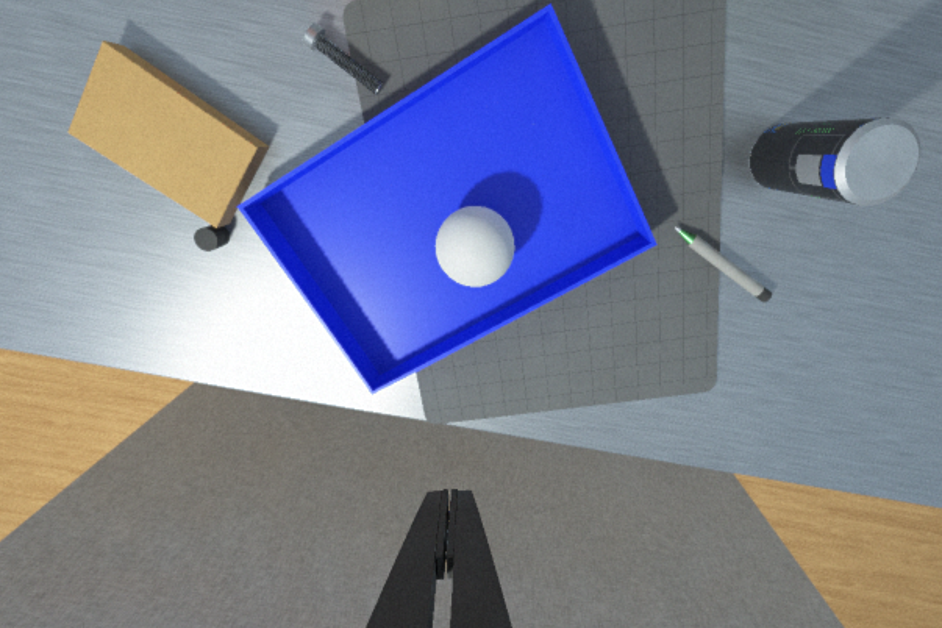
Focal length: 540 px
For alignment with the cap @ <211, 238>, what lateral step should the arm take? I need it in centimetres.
Probably 22.2 cm to the left.
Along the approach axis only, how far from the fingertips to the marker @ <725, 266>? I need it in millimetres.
The marker @ <725, 266> is 349 mm ahead.
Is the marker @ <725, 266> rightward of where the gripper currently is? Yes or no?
Yes.
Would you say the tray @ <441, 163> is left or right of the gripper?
Confirmed: left.
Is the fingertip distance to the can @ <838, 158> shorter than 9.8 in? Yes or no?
No.
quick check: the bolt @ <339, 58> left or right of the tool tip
My answer: left.
